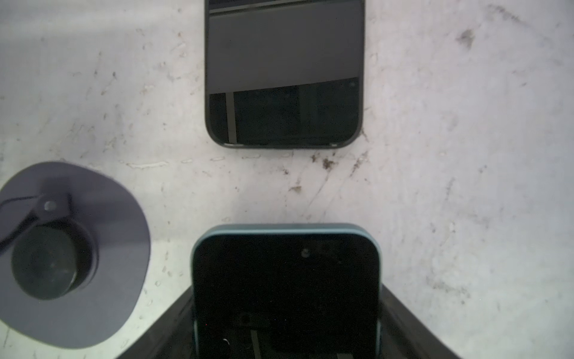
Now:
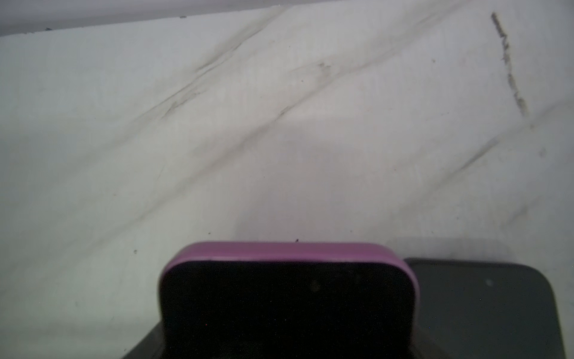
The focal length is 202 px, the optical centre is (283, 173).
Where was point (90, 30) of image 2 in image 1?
out of view
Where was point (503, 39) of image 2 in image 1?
out of view
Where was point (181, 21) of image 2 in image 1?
out of view
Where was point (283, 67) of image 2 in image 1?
out of view
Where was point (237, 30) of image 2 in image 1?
out of view
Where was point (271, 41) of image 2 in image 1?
out of view
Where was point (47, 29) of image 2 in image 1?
out of view
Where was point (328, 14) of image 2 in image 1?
out of view
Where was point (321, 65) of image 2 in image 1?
out of view
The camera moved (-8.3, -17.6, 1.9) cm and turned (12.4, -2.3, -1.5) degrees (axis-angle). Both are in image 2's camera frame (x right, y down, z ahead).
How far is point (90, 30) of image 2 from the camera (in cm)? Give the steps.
Match in image 1: out of view, so can't triangulate
Depth ≈ 15.2 cm
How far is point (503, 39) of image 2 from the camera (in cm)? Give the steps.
Match in image 1: out of view, so can't triangulate
Depth ≈ 13.3 cm
